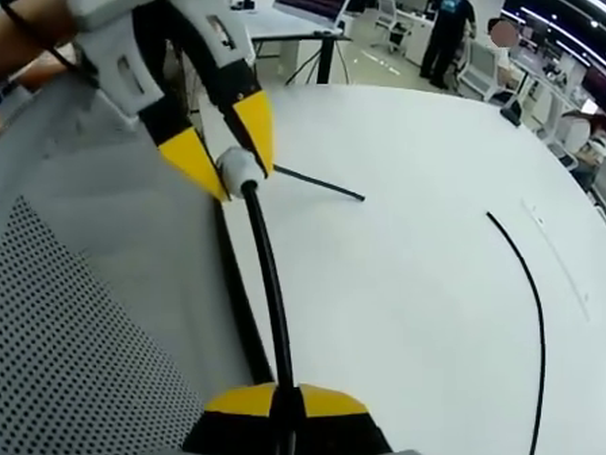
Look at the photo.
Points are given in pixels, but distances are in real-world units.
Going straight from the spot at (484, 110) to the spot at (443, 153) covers 529 mm.
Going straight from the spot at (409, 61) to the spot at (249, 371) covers 4751 mm.
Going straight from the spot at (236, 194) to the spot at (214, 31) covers 89 mm.
